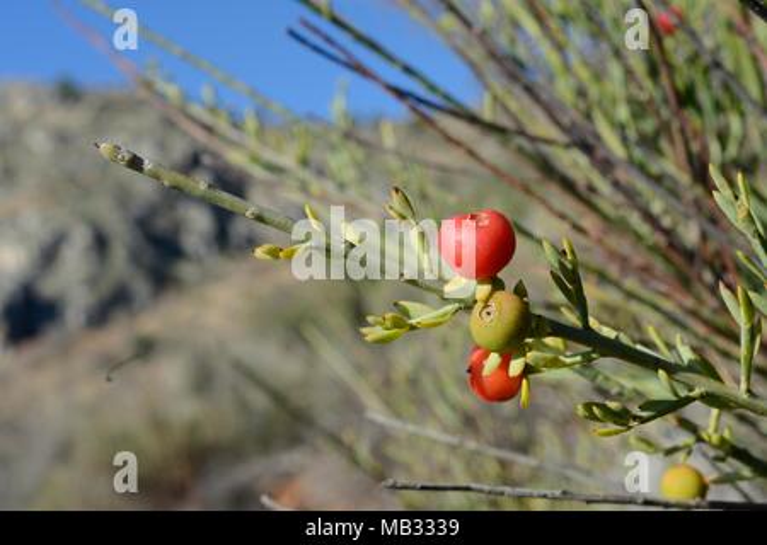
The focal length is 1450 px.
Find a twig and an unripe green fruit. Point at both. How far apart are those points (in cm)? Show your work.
Twig: at (217, 198), depth ≈ 14.9 cm
Unripe green fruit: at (500, 322), depth ≈ 14.7 cm
Offset in the image plane ≈ 3.2 cm
Depth offset = 14.9 - 14.7 = 0.2 cm
Straight-line distance = √(offset in the image plane² + depth offset²) = √(3.2² + 0.2²) = 3.2 cm
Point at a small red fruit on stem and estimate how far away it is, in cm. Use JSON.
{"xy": [478, 244], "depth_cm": 15.1}
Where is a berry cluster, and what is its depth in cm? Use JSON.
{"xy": [493, 304], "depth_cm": 14.9}
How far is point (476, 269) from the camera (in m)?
0.151
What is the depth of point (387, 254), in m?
0.155
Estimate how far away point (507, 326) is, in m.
0.147
